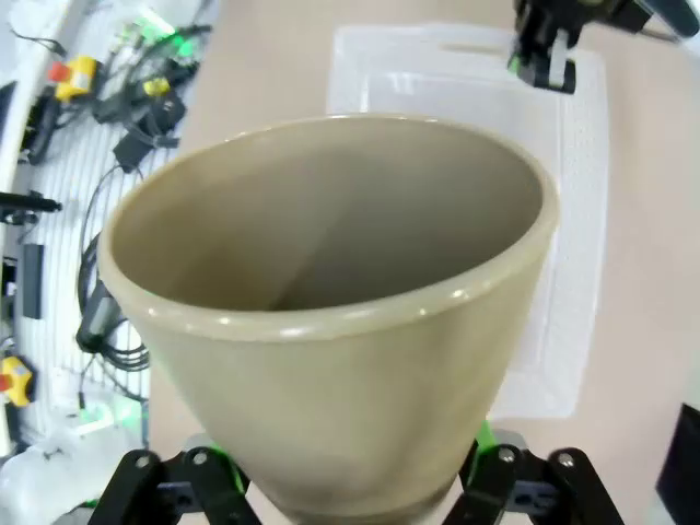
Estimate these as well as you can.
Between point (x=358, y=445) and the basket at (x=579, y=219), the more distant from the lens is the basket at (x=579, y=219).
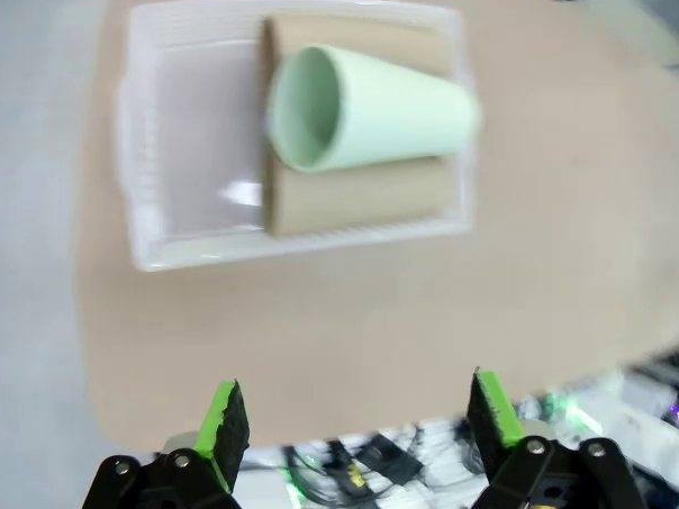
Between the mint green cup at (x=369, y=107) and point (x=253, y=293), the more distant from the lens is point (x=253, y=293).
